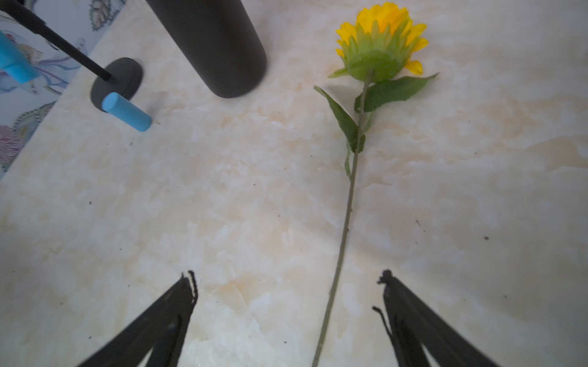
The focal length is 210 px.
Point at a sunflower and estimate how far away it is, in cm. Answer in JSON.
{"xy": [378, 43], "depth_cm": 19.9}
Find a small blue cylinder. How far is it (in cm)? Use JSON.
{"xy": [117, 106], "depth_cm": 29.7}
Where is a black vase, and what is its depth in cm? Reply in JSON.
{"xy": [211, 29], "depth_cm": 21.5}
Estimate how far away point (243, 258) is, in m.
0.23
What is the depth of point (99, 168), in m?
0.34
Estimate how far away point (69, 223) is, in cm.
32.1
